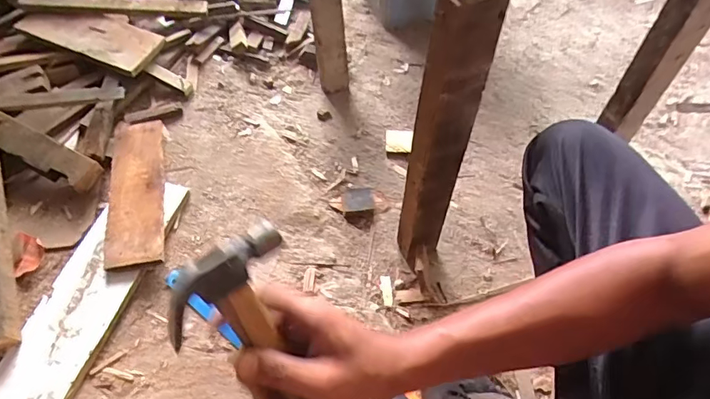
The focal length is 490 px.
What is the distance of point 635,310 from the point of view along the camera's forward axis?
1.237 feet

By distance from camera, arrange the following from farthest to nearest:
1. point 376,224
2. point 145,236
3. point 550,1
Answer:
1. point 550,1
2. point 376,224
3. point 145,236

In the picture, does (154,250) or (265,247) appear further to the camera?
(154,250)

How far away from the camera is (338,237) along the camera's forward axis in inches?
34.06

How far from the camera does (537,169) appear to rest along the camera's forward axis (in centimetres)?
62.8

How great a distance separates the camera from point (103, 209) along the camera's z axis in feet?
2.78

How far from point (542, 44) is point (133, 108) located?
963 millimetres

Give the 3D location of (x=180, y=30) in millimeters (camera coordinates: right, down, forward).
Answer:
(-391, -380, 1089)

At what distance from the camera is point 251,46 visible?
43.99 inches

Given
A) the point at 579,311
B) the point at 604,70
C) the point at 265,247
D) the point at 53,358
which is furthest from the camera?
the point at 604,70

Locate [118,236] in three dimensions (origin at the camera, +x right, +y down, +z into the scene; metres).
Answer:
(-0.388, 0.060, 0.796)

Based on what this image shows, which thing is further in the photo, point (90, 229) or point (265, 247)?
point (90, 229)

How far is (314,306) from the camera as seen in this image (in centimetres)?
35.9

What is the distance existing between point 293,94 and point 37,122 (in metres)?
0.52

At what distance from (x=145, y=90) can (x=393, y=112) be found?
51.4 centimetres

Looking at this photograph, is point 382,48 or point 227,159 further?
point 382,48

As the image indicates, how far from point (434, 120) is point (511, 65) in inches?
26.53

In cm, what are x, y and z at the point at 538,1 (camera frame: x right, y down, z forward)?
(49.2, -53.1, 129.9)

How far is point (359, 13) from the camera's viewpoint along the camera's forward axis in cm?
124.3

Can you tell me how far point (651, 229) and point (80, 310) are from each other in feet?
2.56

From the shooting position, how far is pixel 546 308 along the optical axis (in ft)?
1.26

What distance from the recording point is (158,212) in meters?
0.82

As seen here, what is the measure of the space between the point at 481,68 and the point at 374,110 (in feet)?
1.79
